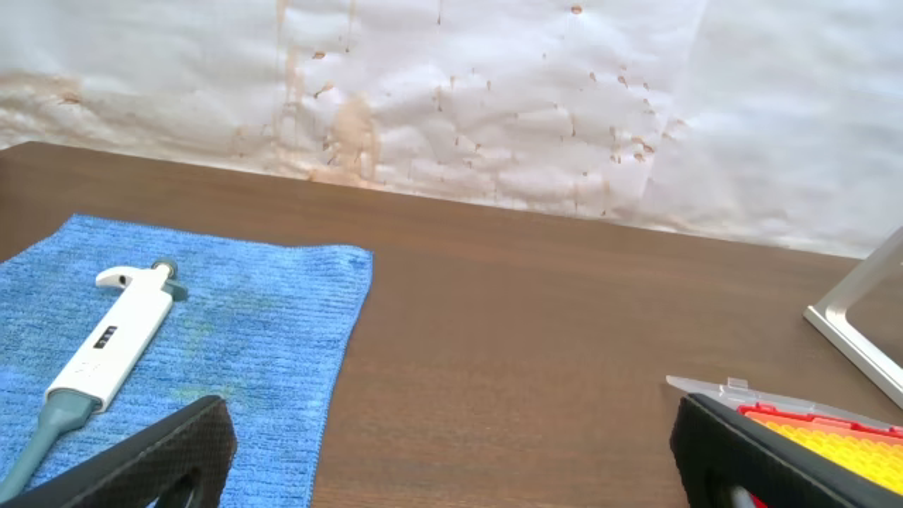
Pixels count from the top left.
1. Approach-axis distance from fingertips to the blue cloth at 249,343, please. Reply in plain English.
Looking down the gripper's axis, the fingertips are behind the blue cloth at 249,343 by 191 mm.
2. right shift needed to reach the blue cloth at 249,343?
no
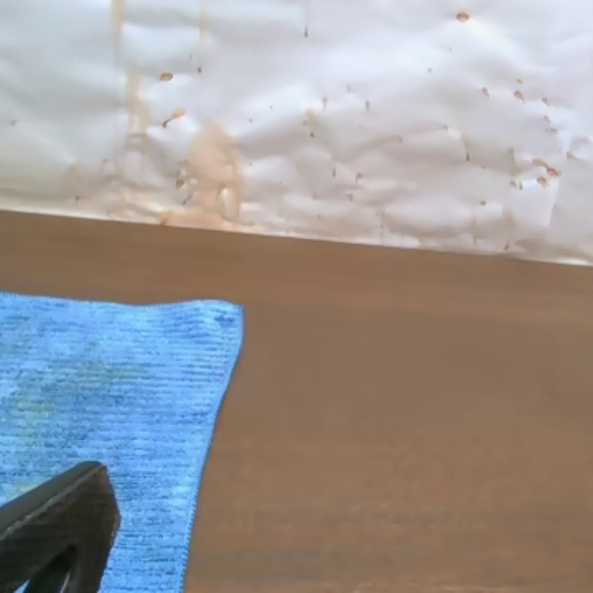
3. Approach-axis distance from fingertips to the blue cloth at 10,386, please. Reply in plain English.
Looking down the gripper's axis, the fingertips are behind the blue cloth at 10,386 by 199 mm.
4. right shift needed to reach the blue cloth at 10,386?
no
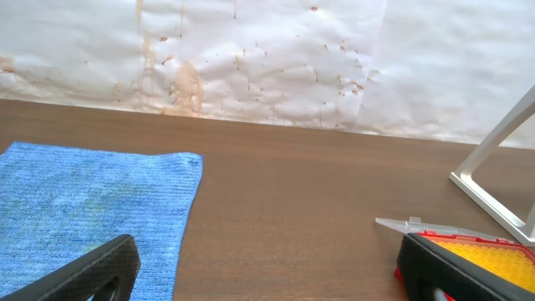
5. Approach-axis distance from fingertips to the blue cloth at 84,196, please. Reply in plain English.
Looking down the gripper's axis, the fingertips are behind the blue cloth at 84,196 by 199 mm.
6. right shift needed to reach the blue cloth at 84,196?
no
